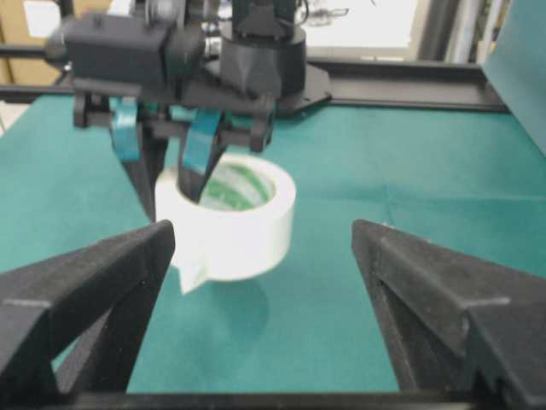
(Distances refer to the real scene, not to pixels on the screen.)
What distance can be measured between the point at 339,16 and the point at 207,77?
0.848m

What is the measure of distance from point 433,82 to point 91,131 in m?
0.509

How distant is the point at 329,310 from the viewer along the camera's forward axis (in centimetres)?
44.9

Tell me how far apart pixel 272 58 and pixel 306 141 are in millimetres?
117

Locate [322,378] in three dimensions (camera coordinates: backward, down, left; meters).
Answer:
(-0.394, 0.118, -0.037)

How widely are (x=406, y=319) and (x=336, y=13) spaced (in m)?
1.069

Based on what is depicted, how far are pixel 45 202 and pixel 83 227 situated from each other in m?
0.064

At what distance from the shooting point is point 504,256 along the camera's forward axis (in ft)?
1.690

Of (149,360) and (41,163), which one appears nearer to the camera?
(149,360)

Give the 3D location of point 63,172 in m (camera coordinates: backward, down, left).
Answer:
(-0.610, -0.044, 0.226)

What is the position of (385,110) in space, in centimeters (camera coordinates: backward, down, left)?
(-76.8, -14.1, -16.0)

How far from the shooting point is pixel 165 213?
351 millimetres

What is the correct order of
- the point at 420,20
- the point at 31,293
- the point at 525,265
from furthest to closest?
the point at 420,20
the point at 525,265
the point at 31,293

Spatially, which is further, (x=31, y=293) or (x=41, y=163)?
(x=41, y=163)

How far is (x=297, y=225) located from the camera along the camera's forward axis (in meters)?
0.544

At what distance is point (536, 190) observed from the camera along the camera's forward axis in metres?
0.610

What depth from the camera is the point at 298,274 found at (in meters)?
0.484

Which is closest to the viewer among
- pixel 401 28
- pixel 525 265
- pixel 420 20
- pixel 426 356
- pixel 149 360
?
pixel 426 356

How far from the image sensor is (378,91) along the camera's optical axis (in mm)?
815

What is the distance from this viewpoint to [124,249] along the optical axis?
0.120 meters

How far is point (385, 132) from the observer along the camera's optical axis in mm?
712

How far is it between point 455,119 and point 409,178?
184 mm
